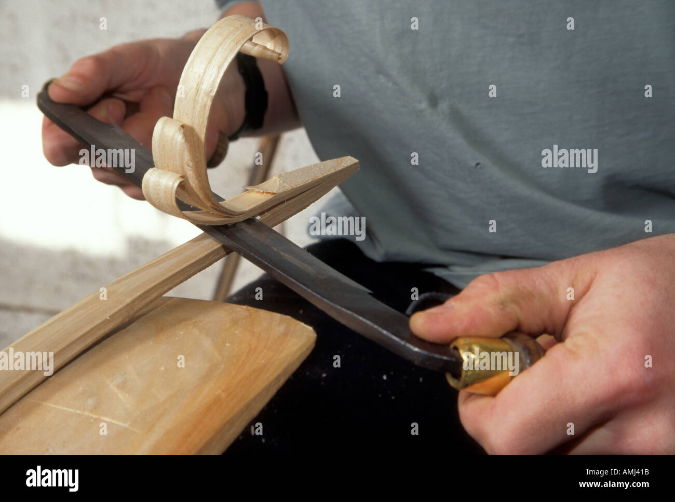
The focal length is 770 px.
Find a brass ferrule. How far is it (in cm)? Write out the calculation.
Position in the image: (493, 361)
Opposite edges: (447, 378), (540, 345)
Apparent size = √((540 − 447)² + (378 − 345)²) = 99 px
Actual size ≈ 3.2 cm
Distance = focal length × actual size / apparent size = 770 × 3.2 / 99 = 24.9 cm
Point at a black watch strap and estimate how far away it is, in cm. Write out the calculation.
Position in the image: (251, 95)
Opposite edges: (251, 56), (251, 130)
Apparent size = 130 − 56 = 74 px
Actual size ≈ 4.1 cm
Distance = focal length × actual size / apparent size = 770 × 4.1 / 74 = 42.7 cm
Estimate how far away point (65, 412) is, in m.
0.25
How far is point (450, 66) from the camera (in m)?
0.36
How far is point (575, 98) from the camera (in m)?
0.35
